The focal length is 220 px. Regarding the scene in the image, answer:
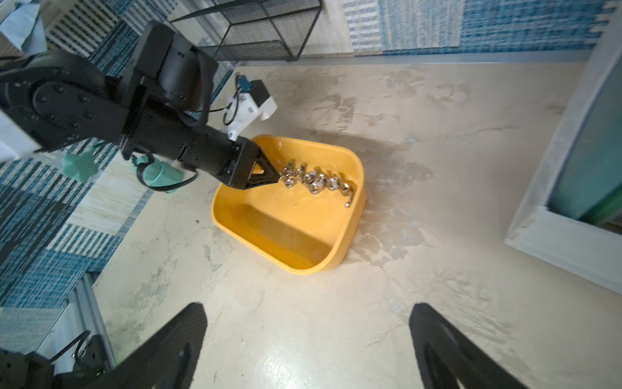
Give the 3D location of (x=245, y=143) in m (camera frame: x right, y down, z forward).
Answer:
(-0.083, -0.063, 0.299)

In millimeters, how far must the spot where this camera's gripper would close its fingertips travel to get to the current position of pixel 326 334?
218

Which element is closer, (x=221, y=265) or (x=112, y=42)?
(x=221, y=265)

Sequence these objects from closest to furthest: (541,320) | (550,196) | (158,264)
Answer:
(550,196) → (541,320) → (158,264)

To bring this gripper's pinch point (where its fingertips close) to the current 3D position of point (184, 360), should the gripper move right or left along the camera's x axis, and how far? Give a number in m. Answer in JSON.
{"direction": "left", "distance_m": 0.047}

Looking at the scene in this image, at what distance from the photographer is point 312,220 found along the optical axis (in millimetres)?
349

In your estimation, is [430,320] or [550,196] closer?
[430,320]

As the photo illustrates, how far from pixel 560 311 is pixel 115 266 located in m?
0.815

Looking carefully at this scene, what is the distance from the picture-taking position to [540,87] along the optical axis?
0.278 meters

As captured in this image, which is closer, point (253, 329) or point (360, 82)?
point (253, 329)

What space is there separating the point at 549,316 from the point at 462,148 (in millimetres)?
186

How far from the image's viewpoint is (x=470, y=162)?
280 mm

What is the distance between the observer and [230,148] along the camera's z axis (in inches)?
11.76

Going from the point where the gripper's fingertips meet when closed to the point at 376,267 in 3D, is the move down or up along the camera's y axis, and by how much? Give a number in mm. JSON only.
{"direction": "down", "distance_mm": 39}

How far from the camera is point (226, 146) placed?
0.964 feet

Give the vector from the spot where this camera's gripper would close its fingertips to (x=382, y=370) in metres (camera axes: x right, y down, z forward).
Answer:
(0.083, 0.131, 0.143)

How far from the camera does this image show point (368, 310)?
267 millimetres

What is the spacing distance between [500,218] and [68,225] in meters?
0.889

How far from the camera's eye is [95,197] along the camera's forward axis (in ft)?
1.913

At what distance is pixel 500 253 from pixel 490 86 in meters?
0.220

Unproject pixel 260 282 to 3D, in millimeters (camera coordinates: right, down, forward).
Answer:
(-74, 135, 350)

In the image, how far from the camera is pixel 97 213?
59.6 centimetres

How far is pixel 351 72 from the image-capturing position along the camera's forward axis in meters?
0.448

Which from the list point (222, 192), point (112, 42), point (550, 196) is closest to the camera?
point (550, 196)

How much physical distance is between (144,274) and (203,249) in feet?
0.593

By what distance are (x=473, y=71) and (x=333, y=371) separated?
0.434 metres

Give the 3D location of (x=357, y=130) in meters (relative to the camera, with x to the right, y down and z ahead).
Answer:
(0.089, -0.101, 0.383)
